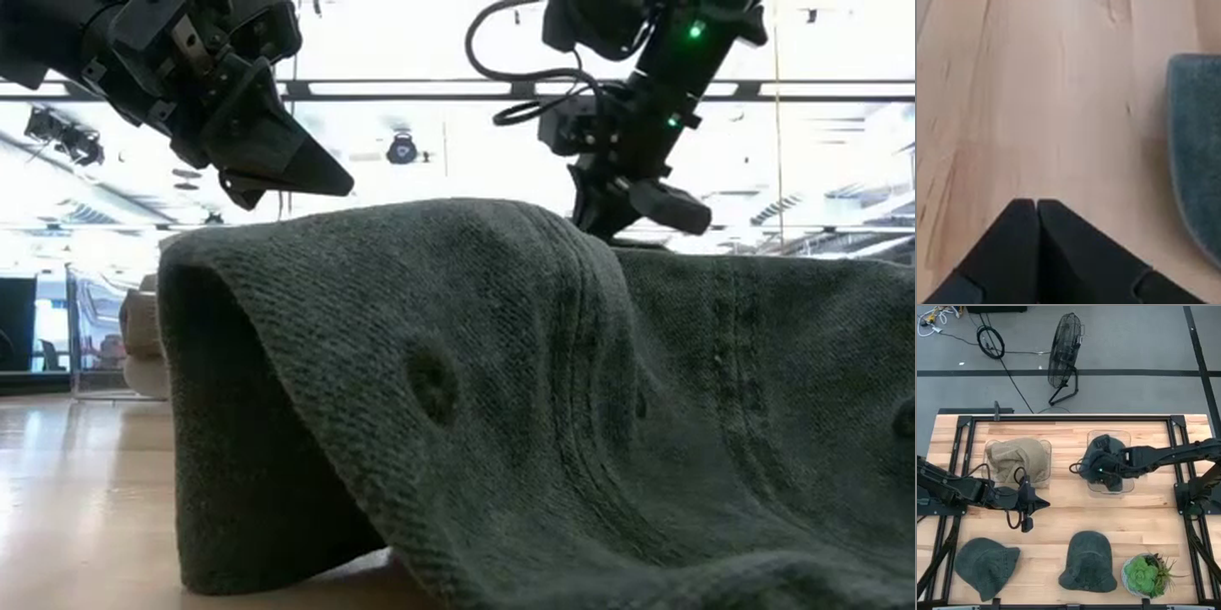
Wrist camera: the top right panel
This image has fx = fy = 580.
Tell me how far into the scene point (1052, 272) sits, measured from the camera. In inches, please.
3.4 in
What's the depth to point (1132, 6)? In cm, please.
37.9 cm
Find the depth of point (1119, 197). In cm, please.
28.1 cm
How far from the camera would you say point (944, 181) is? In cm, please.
26.5 cm
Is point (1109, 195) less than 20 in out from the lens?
yep
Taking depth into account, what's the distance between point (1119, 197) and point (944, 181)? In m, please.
0.083 m
